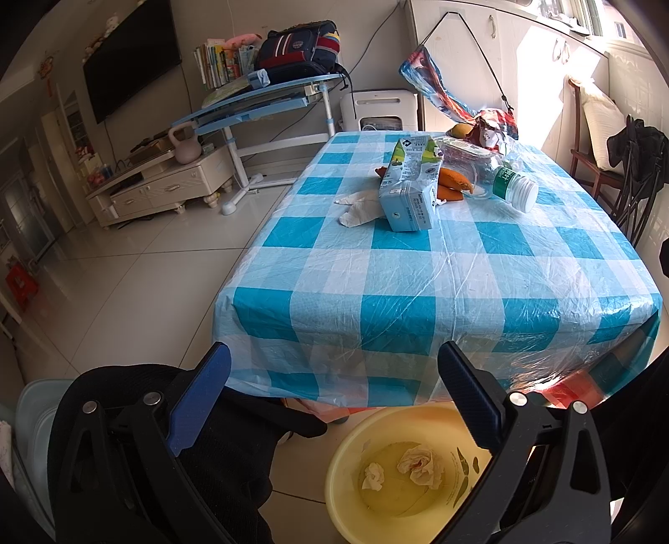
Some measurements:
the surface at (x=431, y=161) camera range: 24.3 centimeters
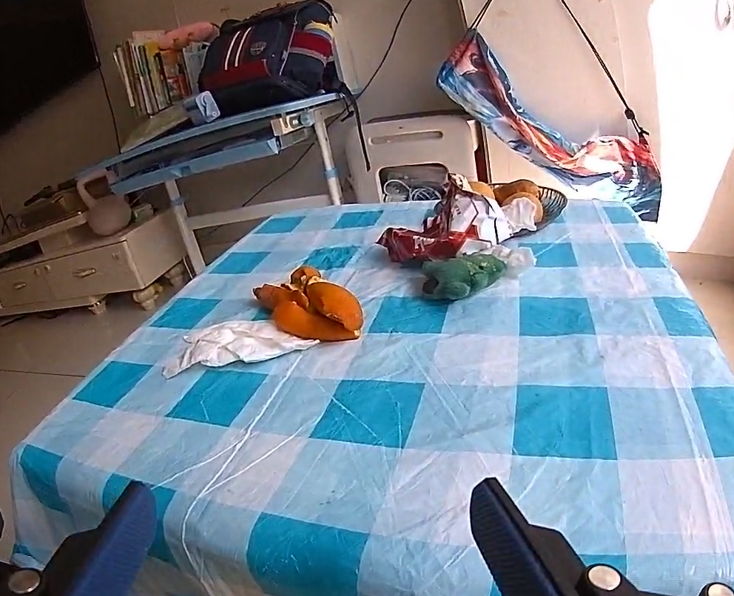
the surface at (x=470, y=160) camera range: 116.8 centimeters
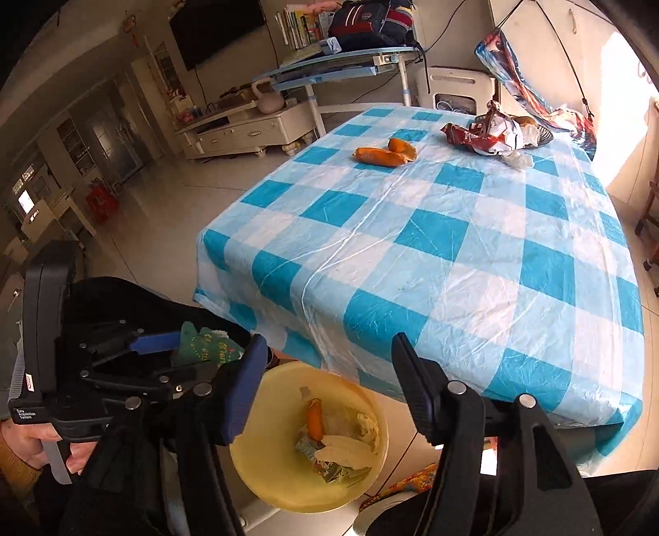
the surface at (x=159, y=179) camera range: 235.1 centimeters
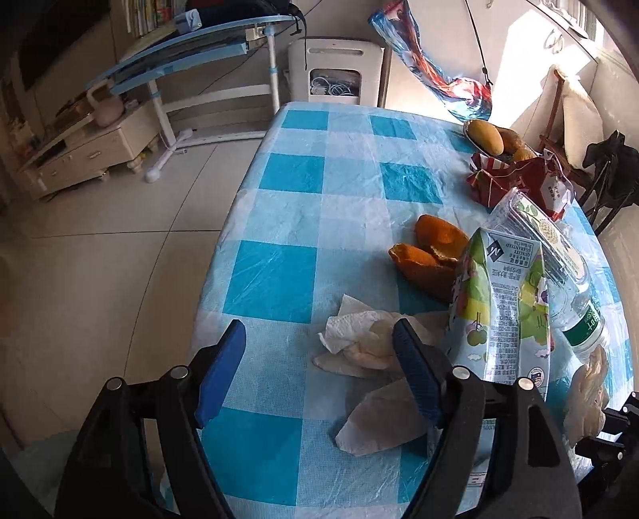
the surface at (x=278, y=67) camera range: 76.9 centimeters
